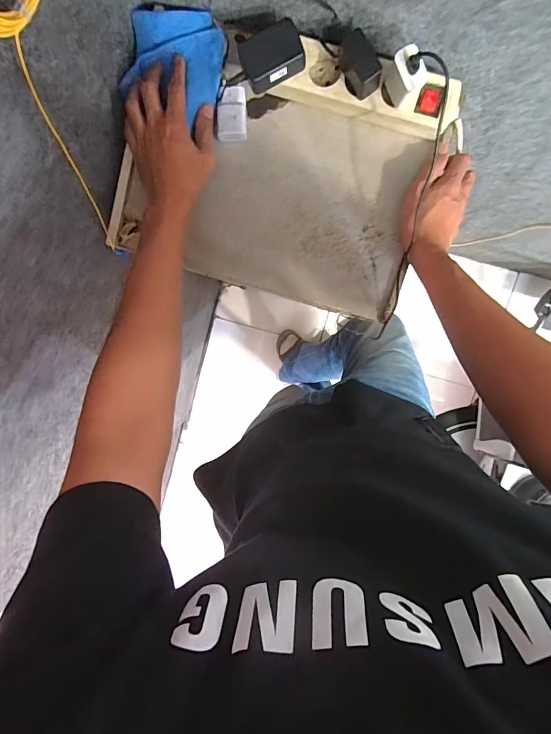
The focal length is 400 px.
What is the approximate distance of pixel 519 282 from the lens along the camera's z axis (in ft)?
4.447

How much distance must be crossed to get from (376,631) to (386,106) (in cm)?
51.2

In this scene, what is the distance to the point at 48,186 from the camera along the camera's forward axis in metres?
0.415

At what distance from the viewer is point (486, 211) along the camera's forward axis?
34.77 inches

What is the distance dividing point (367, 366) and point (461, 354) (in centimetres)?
29.2

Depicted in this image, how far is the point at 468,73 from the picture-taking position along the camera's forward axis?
46.1 cm

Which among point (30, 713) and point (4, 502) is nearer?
point (30, 713)

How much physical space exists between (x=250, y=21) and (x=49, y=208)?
33.6 cm

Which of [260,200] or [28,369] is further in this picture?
[260,200]

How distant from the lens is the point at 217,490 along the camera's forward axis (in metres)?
0.553

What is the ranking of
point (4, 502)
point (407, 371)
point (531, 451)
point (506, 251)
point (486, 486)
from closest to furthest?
point (486, 486)
point (531, 451)
point (4, 502)
point (407, 371)
point (506, 251)

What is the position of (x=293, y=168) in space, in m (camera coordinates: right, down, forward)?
(0.024, -0.258, 0.513)

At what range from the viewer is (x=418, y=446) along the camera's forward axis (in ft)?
1.323

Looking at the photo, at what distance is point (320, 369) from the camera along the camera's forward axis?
42.29 inches

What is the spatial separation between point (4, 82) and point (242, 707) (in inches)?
18.53

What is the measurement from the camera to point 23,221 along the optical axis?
394 mm

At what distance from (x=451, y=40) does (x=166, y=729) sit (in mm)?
613

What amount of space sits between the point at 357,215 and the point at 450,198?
11.1 centimetres

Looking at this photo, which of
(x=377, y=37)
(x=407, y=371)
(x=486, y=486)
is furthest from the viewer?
(x=407, y=371)

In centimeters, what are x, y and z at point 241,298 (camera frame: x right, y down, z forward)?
(-12.1, -24.2, 140.8)

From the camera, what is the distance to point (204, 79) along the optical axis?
0.486 metres

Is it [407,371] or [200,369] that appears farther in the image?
[200,369]

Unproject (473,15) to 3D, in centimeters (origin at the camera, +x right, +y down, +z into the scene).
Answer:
(19.1, -33.8, 38.0)
